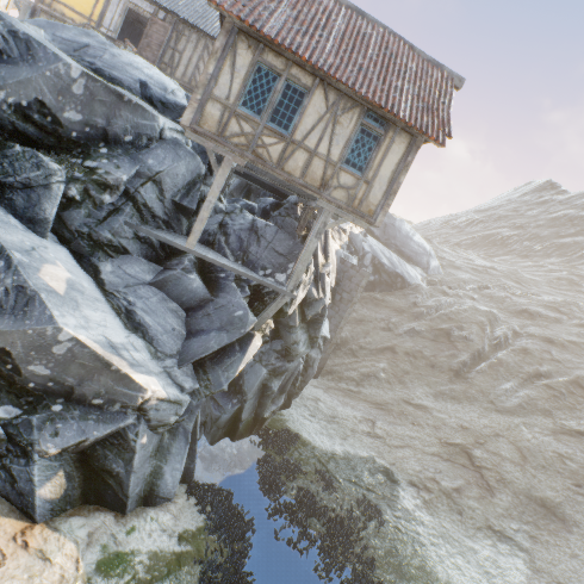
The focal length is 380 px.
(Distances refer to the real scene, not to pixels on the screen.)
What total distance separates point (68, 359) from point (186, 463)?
6.18 m

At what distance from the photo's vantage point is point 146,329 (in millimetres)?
10556

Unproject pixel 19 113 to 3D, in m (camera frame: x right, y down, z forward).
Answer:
(-6.00, -3.97, 8.65)

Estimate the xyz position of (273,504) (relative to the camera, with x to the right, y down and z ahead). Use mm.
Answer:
(-582, 7195, 13409)

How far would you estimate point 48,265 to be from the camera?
829 centimetres

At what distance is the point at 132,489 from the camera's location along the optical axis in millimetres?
10031

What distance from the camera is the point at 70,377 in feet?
28.1

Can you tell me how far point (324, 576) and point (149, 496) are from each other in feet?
18.1

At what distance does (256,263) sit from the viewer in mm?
12609

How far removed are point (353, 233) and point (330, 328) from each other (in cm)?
1280

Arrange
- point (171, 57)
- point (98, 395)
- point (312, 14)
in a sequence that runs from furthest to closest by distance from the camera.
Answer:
1. point (171, 57)
2. point (312, 14)
3. point (98, 395)

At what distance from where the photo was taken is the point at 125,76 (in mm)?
11398

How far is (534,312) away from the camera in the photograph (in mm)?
38407

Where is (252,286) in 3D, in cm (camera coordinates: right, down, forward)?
(-124, -20, 1227)

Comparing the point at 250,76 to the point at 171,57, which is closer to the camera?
the point at 250,76

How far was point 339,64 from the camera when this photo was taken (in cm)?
1041

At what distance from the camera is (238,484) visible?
13715 millimetres

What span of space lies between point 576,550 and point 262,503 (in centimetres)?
1265

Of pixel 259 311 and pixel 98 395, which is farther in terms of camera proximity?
pixel 259 311

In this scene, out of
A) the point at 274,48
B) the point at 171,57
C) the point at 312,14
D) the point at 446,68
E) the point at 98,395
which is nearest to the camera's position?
the point at 98,395

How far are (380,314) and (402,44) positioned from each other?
24.1 metres

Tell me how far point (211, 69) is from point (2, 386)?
8904mm

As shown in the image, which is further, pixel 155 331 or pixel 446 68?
pixel 446 68
